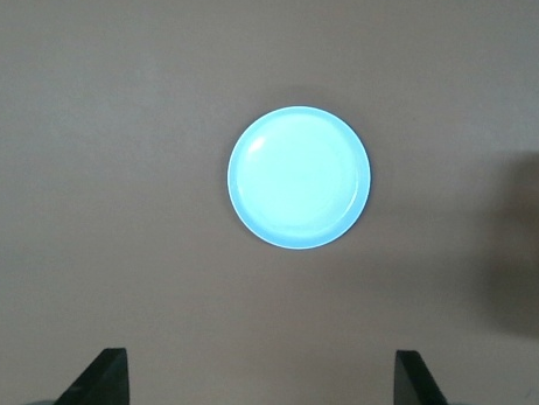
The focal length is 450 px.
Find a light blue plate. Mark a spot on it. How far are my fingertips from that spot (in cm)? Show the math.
Where the fingertips would meet: at (261, 375), depth: about 16.4 cm
Light blue plate: at (300, 175), depth: about 60.3 cm
Forward = object depth - fingertip depth = 60.3 - 16.4 = 43.9 cm
Right of the fingertips: about 2.5 cm
Down from the fingertips: about -10.1 cm
Total distance = sqrt(forward^2 + right^2 + down^2) = sqrt(43.9^2 + 2.5^2 + (-10.1)^2) = 45.1 cm
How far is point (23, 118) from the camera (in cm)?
60.0
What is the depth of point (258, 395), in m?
0.64
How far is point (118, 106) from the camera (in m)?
0.60
